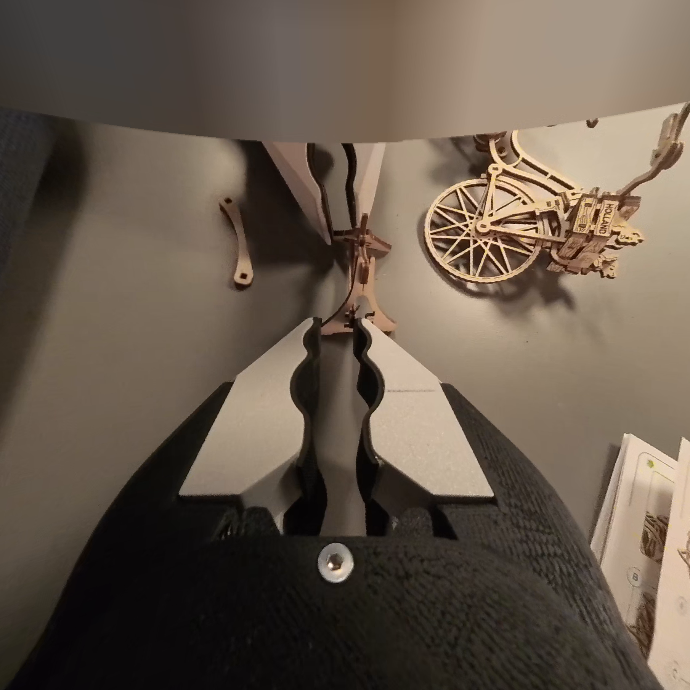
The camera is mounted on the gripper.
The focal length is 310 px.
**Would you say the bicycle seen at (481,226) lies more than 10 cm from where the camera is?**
Yes

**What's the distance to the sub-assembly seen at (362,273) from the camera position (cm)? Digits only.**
15.6

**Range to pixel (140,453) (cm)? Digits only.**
12.6

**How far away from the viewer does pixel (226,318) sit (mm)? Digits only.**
151

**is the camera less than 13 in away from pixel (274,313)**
Yes

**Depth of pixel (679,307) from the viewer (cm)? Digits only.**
20.4

